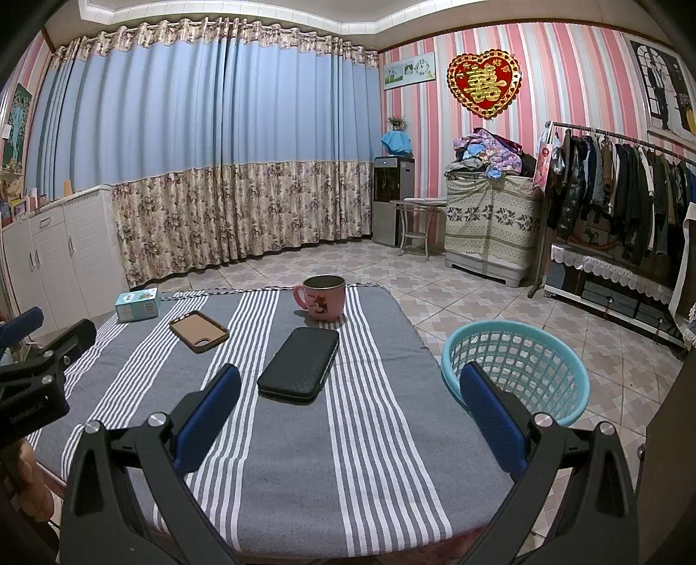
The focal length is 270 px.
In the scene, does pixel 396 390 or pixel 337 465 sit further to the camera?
pixel 396 390

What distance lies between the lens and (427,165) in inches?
104.88

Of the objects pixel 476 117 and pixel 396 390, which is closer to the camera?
pixel 396 390

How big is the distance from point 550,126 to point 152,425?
2.36 meters

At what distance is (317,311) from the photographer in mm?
475

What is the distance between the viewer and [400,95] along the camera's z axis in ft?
8.49

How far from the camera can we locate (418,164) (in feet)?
9.05

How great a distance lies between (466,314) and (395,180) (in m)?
1.84

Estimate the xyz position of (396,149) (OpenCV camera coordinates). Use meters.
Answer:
(0.525, -1.500, 2.658)

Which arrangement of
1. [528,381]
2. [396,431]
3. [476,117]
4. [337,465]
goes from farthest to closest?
[476,117] → [528,381] → [396,431] → [337,465]

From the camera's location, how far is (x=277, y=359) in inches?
14.18

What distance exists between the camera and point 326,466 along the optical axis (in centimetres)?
21.5

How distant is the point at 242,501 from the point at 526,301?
1973 mm

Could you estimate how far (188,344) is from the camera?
1.298ft

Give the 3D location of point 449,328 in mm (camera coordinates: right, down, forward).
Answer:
(531, 230, 1348)

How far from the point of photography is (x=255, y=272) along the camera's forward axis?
86.85 inches

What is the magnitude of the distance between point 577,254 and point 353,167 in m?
2.46

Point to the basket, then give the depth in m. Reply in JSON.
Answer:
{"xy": [517, 370], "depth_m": 0.423}
